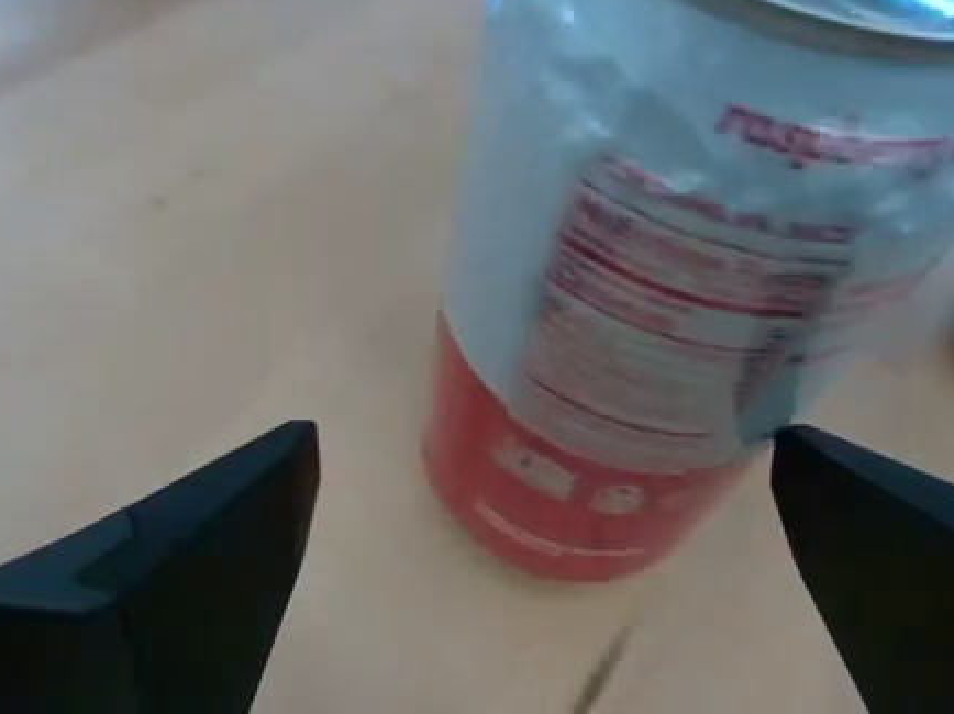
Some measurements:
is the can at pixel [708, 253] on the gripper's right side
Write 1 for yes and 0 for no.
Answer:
1
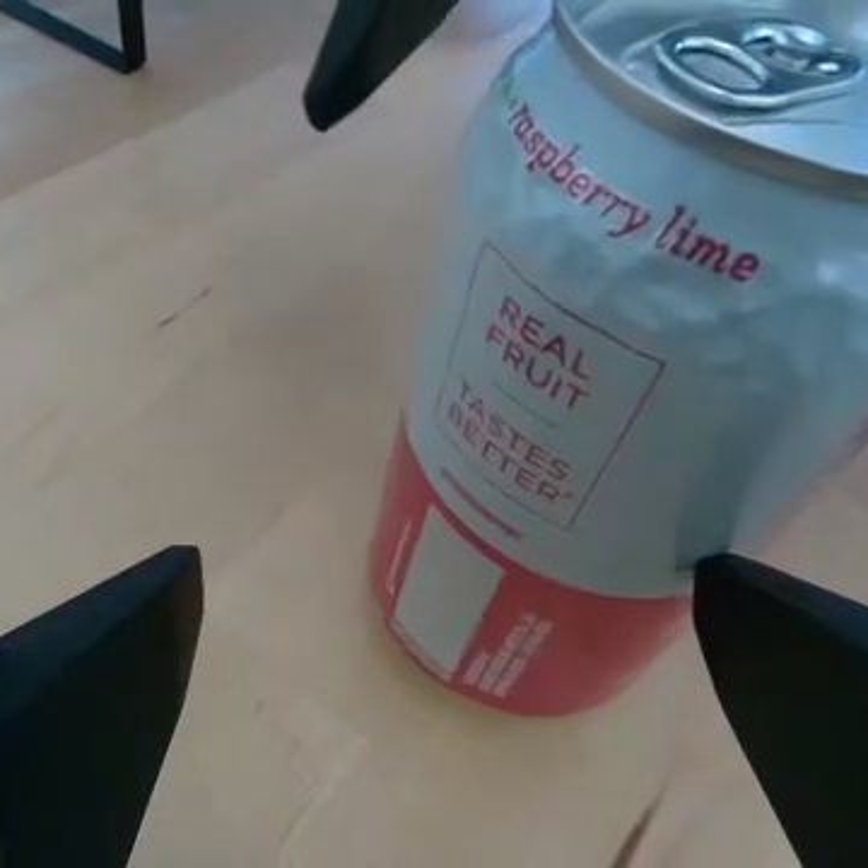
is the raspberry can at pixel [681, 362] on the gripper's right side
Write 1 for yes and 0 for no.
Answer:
1
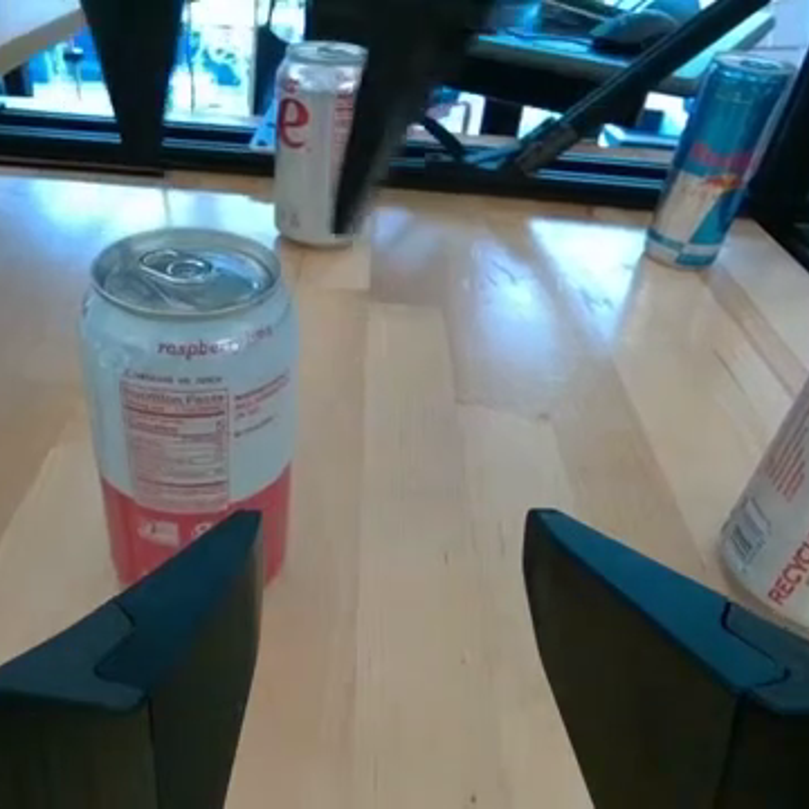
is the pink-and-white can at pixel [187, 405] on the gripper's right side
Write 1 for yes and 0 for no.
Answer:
0
